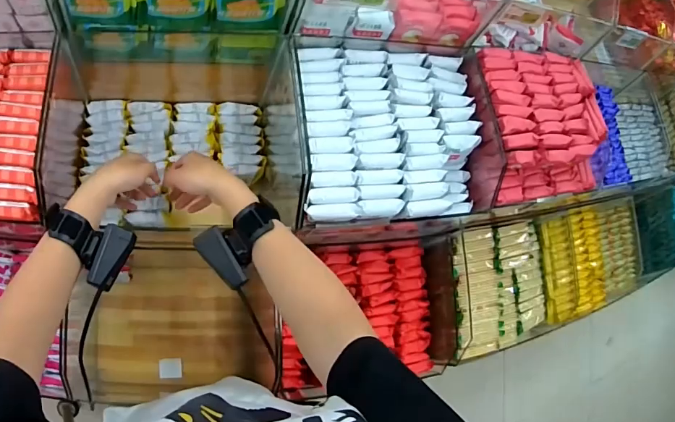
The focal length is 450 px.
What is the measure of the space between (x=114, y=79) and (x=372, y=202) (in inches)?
17.10

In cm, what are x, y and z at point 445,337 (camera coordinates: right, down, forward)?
(20.8, 23.2, 78.1)

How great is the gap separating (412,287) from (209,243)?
16.85 inches

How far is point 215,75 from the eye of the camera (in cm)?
68.0

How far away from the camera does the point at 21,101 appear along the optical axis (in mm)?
418

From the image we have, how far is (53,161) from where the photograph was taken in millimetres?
547

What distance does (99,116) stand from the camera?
597mm

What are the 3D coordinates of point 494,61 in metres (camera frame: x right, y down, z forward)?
(0.255, -0.208, 0.631)

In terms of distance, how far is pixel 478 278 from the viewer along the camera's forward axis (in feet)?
2.521

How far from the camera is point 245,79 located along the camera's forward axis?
27.46 inches

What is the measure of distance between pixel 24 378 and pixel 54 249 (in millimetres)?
133

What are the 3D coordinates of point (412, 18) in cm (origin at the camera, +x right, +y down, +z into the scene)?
(11.8, -25.8, 58.2)

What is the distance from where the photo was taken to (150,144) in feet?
2.019

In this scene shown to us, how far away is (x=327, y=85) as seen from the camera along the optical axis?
0.559m

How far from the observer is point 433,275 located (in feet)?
2.562
